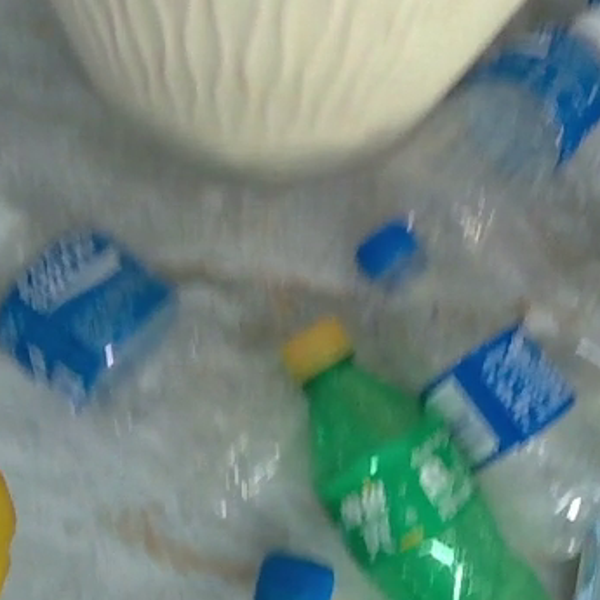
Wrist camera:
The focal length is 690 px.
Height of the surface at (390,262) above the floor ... 3.4 cm
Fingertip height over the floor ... 22.9 cm
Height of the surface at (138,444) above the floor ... 0.0 cm
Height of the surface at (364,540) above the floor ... 4.8 cm
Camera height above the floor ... 32.6 cm
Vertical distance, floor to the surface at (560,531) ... 3.1 cm
